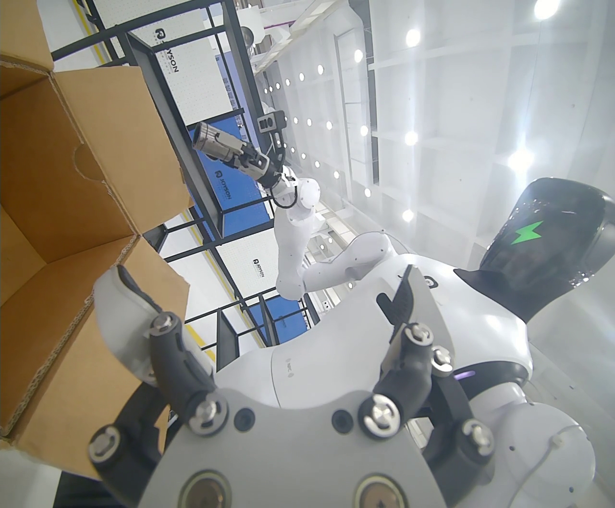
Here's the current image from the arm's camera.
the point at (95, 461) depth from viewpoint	5.5 cm
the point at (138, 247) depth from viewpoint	33.2 cm
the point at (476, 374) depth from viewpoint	31.4 cm
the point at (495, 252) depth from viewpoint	43.7 cm
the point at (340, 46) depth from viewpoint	446.2 cm
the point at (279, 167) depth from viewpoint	52.2 cm
